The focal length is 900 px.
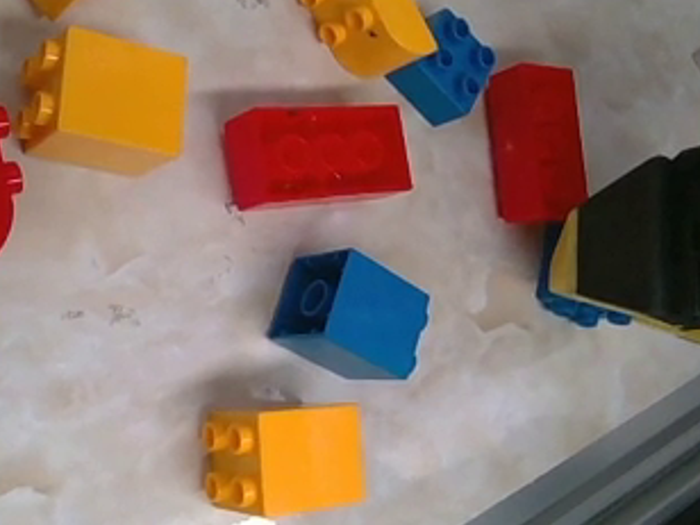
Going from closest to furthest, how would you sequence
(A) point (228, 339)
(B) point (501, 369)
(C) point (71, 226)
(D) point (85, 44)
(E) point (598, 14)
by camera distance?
(D) point (85, 44) < (C) point (71, 226) < (A) point (228, 339) < (B) point (501, 369) < (E) point (598, 14)

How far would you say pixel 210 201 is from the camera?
11.92 inches

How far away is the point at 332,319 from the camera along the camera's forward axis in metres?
0.288

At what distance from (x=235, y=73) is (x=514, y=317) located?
0.519 ft

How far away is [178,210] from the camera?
29.5 centimetres

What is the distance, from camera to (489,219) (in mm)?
384

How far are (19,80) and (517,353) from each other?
0.228 meters

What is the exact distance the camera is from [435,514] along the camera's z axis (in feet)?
1.136

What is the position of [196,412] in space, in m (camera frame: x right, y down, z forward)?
(-0.050, 0.049, 0.290)

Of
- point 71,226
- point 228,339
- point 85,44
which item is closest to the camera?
point 85,44

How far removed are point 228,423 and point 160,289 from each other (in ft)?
0.160

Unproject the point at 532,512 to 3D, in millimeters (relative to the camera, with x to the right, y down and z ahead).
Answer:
(75, 104, 381)

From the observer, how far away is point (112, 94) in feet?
0.825

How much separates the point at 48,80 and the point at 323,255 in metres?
0.108

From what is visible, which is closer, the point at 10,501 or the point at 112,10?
the point at 10,501

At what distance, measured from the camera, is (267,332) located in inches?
12.20

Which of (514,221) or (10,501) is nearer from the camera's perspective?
(10,501)

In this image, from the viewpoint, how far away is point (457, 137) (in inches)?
14.90

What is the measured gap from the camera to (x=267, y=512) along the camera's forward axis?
0.266m

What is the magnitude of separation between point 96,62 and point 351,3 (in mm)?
108

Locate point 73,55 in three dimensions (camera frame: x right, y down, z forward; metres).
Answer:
(-0.078, -0.058, 0.245)

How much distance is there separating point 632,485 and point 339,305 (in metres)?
0.206

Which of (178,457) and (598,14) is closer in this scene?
(178,457)
